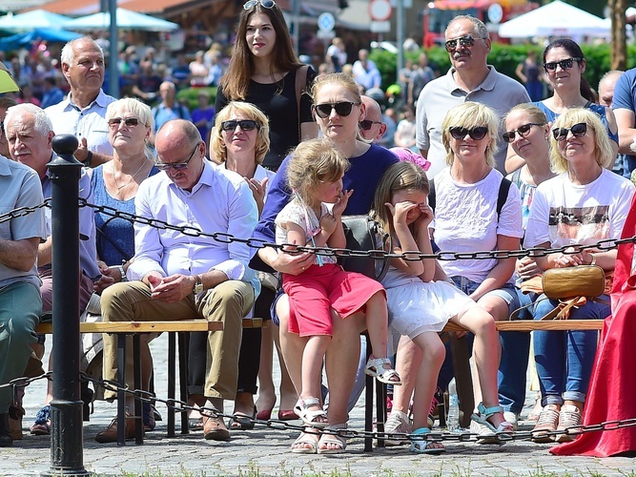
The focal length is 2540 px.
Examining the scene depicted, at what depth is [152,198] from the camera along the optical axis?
1544 centimetres

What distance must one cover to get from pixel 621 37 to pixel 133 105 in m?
32.3

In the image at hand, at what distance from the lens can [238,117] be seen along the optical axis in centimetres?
1636

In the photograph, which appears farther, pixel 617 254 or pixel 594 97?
pixel 594 97

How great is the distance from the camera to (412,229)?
14175 mm

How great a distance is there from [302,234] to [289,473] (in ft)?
6.83

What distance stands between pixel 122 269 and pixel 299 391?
8.86 ft

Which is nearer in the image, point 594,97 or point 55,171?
point 55,171

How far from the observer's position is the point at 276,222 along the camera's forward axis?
1379 cm

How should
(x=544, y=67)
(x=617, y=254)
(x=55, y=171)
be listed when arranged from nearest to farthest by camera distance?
(x=55, y=171) → (x=617, y=254) → (x=544, y=67)

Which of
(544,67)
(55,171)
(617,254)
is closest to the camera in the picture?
(55,171)

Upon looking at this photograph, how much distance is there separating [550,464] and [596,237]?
8.91 ft

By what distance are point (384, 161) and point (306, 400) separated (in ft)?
5.90

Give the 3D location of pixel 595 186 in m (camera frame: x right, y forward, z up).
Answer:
(1.64, 15.06, 0.31)

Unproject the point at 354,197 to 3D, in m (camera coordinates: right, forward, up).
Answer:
(0.21, 14.39, 0.24)

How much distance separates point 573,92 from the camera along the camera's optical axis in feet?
57.3

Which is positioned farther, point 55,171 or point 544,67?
point 544,67

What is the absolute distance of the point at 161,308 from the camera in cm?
1482

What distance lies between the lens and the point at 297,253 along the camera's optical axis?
44.0 feet

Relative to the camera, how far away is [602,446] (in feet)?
42.3

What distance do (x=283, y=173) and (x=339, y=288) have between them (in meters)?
0.93

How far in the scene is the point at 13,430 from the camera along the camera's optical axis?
1494 cm

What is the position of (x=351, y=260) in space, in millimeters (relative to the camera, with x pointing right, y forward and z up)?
(186, 14165, -125)
